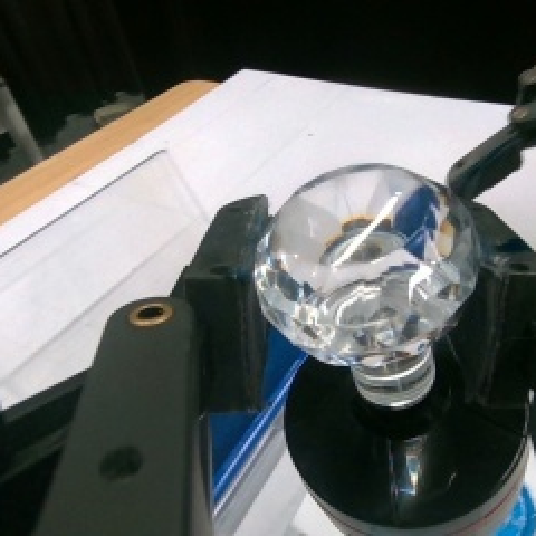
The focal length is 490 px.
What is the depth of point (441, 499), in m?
0.088
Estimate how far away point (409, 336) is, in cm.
7.8
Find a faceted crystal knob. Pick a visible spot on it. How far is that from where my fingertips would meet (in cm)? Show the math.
Where the fingertips would meet: at (348, 247), depth: about 10.8 cm
Faceted crystal knob: at (367, 246), depth: about 8.3 cm
Ahead = object depth - fingertip depth = 8.3 - 10.8 = -2.5 cm
Right of the fingertips: about 0.2 cm
Down from the fingertips: about 0.1 cm
Total distance = sqrt(ahead^2 + right^2 + down^2) = sqrt((-2.5)^2 + 0.2^2 + 0.1^2) = 2.5 cm
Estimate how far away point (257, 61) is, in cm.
118.4
